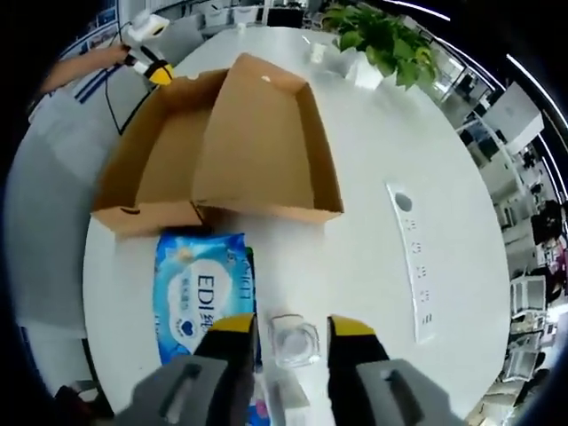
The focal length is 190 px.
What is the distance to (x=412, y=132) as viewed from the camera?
15.57 inches

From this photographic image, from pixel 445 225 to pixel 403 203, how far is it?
5.10 inches

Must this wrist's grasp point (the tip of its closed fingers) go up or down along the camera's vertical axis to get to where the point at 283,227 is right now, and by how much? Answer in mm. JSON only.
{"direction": "up", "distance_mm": 56}

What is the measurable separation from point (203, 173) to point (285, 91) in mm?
272

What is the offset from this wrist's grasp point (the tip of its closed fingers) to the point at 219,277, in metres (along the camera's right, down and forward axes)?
(-0.087, -0.004, 0.053)

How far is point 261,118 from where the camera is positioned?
0.233 m

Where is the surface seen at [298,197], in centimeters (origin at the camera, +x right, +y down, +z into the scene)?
(0.9, -3.9, 23.7)

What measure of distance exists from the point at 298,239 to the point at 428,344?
0.972 feet

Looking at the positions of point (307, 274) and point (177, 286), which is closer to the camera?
point (177, 286)

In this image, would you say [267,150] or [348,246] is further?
[348,246]

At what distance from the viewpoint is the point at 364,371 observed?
5.2 centimetres

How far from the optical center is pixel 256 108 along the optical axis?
23.2 cm

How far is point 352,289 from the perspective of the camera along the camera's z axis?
0.756ft

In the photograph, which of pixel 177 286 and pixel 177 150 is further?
pixel 177 150

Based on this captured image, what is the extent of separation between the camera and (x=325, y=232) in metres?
0.252

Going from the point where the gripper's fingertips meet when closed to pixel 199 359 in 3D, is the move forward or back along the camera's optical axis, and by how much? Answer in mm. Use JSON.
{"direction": "back", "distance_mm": 75}

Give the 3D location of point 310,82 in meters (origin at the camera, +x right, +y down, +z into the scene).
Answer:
(0.050, -0.400, 0.396)

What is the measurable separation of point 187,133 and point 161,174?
97mm

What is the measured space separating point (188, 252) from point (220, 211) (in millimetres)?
77

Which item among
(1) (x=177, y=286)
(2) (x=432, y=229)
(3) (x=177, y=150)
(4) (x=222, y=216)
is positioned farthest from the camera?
(2) (x=432, y=229)

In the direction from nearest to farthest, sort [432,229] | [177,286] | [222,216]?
[177,286], [222,216], [432,229]

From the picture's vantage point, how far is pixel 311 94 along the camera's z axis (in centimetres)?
28.4

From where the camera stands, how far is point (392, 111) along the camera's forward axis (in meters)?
0.417

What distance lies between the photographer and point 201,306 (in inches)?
6.50

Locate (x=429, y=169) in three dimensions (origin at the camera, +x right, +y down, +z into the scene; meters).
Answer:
(0.338, -0.143, 0.351)

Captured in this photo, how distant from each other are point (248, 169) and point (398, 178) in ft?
0.932

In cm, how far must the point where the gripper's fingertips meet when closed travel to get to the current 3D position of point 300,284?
9.7
